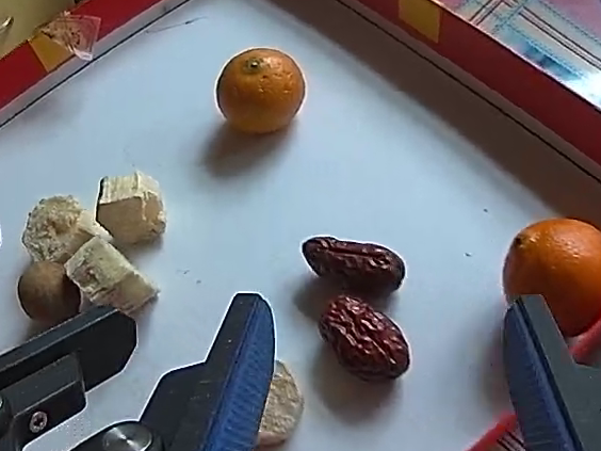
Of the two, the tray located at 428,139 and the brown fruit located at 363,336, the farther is the tray.
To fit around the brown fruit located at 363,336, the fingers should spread 2cm.
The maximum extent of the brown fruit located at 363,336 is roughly 3cm.
